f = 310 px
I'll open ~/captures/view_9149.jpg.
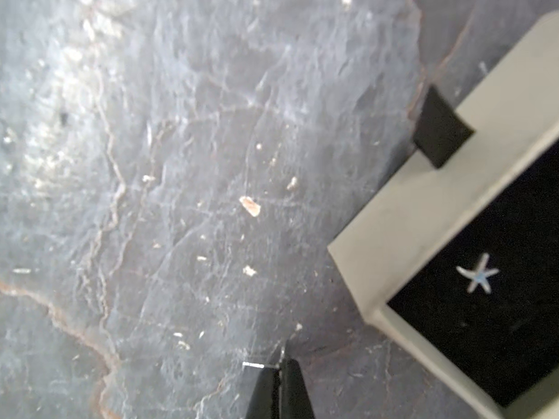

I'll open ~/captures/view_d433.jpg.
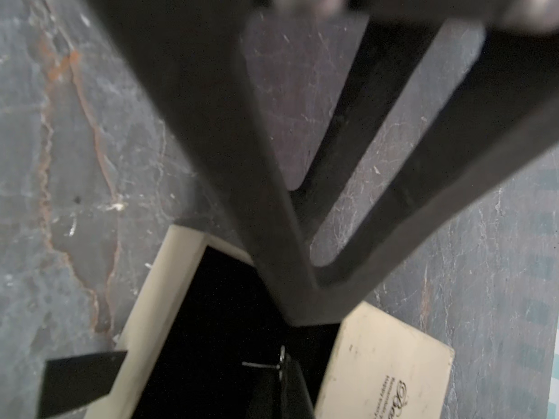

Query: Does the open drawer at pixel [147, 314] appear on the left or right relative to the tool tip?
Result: left
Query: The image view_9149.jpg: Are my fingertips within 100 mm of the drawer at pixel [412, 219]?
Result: Yes.
